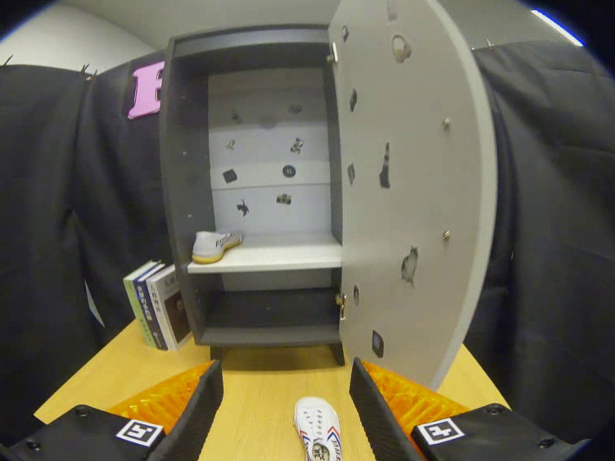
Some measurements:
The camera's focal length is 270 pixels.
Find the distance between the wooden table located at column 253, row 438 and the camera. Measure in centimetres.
roughly 34.0 centimetres
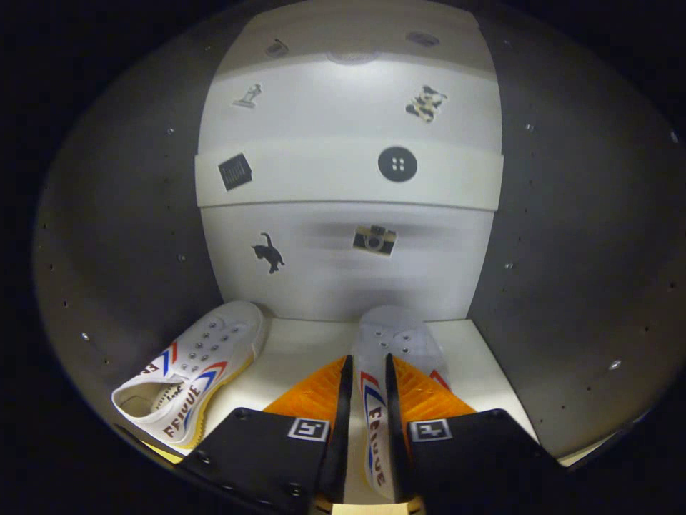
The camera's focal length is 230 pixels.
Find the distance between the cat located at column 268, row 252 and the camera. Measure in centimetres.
roughly 25.2 centimetres
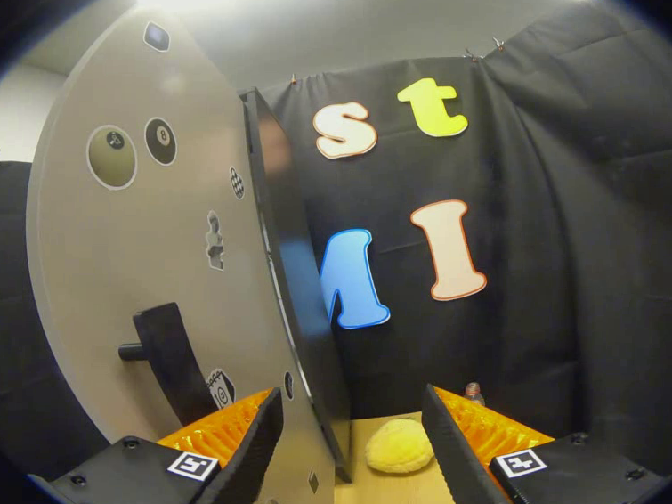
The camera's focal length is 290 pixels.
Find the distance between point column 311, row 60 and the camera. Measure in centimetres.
roughly 95.8 centimetres
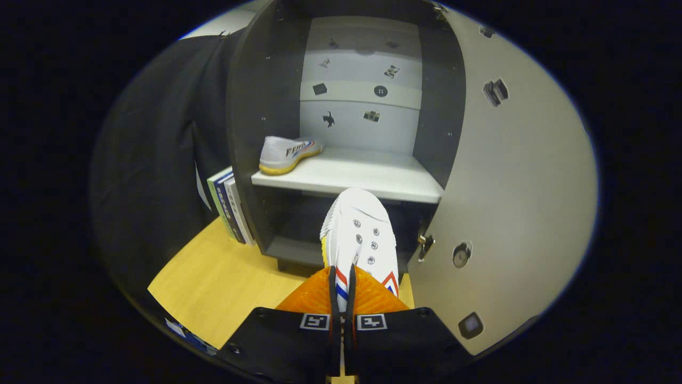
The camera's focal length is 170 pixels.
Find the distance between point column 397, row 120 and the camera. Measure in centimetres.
roughly 42.2 centimetres
